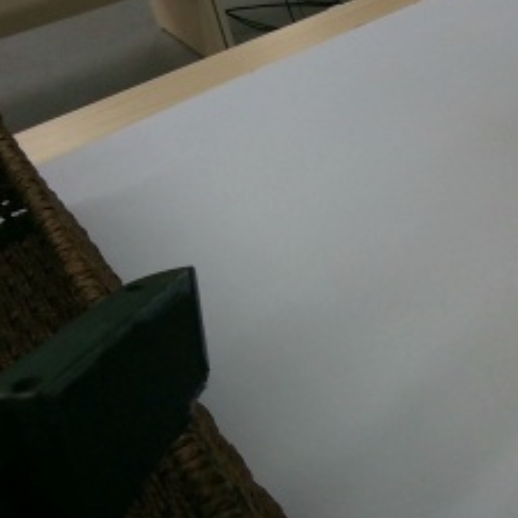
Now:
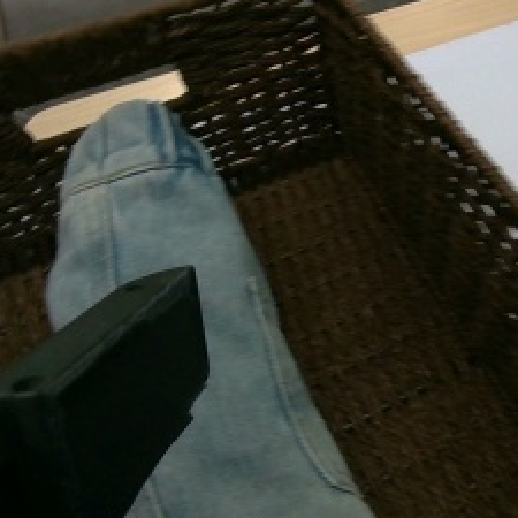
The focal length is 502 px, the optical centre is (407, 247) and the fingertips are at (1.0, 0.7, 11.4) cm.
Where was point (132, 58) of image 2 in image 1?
out of view
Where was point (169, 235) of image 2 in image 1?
out of view
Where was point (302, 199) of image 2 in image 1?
[5, 275]
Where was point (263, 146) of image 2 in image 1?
out of view
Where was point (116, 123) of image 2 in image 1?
out of view
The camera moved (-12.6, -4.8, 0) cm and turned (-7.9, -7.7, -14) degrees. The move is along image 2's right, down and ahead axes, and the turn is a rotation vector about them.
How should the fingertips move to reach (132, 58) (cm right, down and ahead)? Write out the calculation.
In image 1: out of view, so can't triangulate
Depth ≈ 24.6 cm
Right of the camera ≈ -13.6 cm
Down from the camera ≈ -9.4 cm
From the fingertips = (right, down, depth) − fingertips = (-13.6, -9.4, 24.6) − (1.0, 0.7, 11.4) = (-14.6, -10.1, 13.2) cm
Would closing now pinch that exact spot? no
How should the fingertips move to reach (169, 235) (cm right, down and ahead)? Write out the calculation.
In image 1: out of view, so can't triangulate
Depth ≈ 23.1 cm
Right of the camera ≈ -11.1 cm
Down from the camera ≈ -0.5 cm
From the fingertips = (right, down, depth) − fingertips = (-11.1, -0.5, 23.1) − (1.0, 0.7, 11.4) = (-12.1, -1.2, 11.7) cm
Would closing now pinch that exact spot? no
